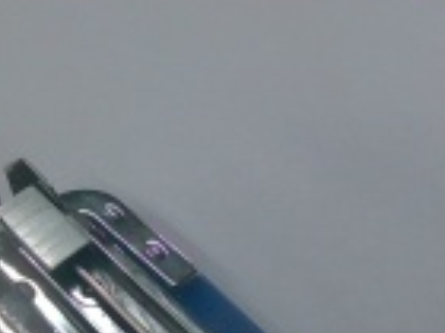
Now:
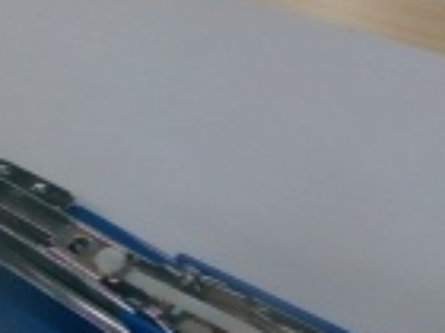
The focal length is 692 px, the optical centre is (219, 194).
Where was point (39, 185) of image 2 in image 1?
[153, 243]
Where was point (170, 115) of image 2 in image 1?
[318, 137]
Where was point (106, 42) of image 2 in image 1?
[245, 15]
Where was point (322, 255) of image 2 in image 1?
out of view
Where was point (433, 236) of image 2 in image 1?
out of view
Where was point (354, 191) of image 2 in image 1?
out of view
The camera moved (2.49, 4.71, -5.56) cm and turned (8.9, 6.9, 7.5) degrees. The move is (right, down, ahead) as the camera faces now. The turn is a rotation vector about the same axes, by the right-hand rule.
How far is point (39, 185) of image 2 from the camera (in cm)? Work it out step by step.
Match in image 1: (153, 243)
Lens distortion: small
With the camera's turn undone = (153, 243) rotated by (-8.9, -6.9, -7.5) degrees = (79, 369)
Parallax in y = 369 − 185 = 184 px
Pixels from centre = 369 − 194 = 175 px
Depth = (focal length × move down − pixels from centre × move ahead) ÷ parallax = (692 × 4.71 − 175 × (-5.56)) ÷ 184 = (3259.32 − (-973)) ÷ 184 = 4232.32 ÷ 184 = 23.0 cm
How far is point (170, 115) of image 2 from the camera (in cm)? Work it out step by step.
Match in image 1: (318, 137)
Lens distortion: small
With the camera's turn undone = (318, 137) rotated by (-8.9, -6.9, -7.5) degrees = (233, 238)
Parallax in y = 238 − 115 = 123 px
Pixels from centre = 238 − 194 = 44 px
Depth = (focal length × move down − pixels from centre × move ahead) ÷ parallax = (692 × 4.71 − 44 × (-5.56)) ÷ 123 = (3259.32 − (-244.64)) ÷ 123 = 3503.96 ÷ 123 = 28.5 cm
